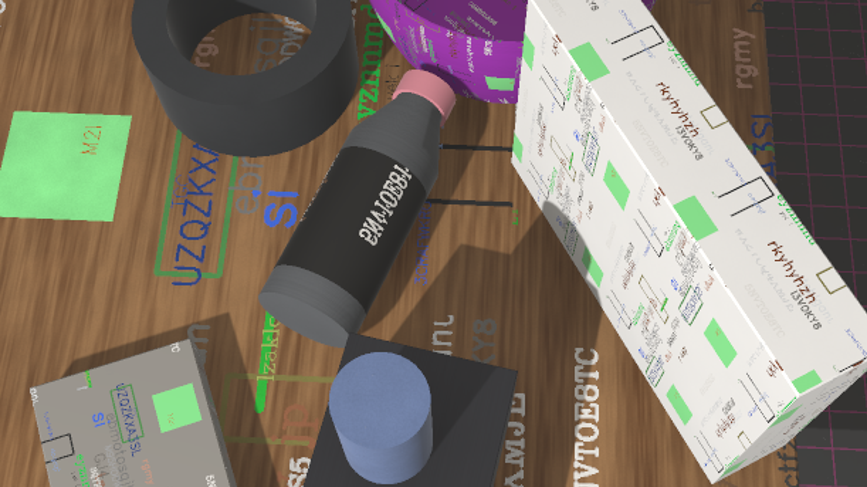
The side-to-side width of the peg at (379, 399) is 3.7 centimeters.
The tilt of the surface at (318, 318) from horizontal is 89 deg.
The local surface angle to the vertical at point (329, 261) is 79 deg.
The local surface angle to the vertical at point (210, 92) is 90 deg.
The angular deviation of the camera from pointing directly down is 27 deg.
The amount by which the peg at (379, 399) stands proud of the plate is 5.4 centimeters.
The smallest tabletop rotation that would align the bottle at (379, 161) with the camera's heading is 26 deg.
